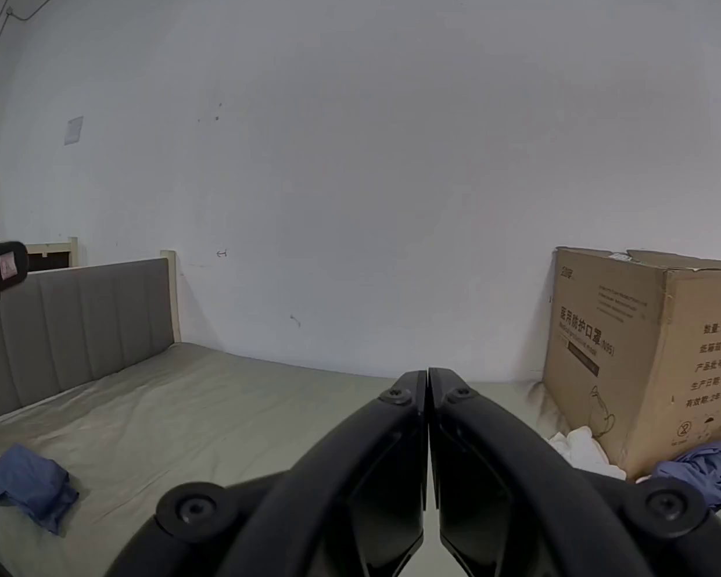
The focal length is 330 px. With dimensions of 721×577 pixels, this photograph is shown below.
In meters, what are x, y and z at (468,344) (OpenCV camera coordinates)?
(0.367, 0.205, 1.105)

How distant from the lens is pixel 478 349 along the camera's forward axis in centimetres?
110.0

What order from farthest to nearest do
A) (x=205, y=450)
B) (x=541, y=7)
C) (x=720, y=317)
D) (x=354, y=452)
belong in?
(x=541, y=7) → (x=205, y=450) → (x=720, y=317) → (x=354, y=452)

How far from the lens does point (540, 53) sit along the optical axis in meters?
0.838

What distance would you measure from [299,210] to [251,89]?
545 mm

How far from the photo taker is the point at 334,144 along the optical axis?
108.2 cm

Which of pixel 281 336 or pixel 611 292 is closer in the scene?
pixel 611 292

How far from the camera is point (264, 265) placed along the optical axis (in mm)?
1225

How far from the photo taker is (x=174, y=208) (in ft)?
4.229

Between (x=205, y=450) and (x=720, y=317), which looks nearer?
(x=720, y=317)

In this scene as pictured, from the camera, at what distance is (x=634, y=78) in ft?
2.461

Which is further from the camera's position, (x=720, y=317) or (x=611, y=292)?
(x=611, y=292)

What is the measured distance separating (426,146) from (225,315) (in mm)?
1013

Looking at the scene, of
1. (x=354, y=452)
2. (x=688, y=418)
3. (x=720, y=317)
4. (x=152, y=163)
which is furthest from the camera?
(x=152, y=163)

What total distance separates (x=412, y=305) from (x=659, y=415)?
814 millimetres

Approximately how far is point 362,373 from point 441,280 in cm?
44.7

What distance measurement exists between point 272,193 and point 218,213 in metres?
0.263

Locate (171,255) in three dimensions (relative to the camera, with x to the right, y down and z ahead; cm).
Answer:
(-81.6, -10.6, 129.3)

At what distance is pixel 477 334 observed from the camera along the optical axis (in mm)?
1092

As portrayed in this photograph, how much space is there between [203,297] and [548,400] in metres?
1.347

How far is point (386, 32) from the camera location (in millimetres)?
960

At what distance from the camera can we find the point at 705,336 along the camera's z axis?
38.7cm

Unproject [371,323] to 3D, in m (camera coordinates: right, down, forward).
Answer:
(0.036, 0.125, 1.167)
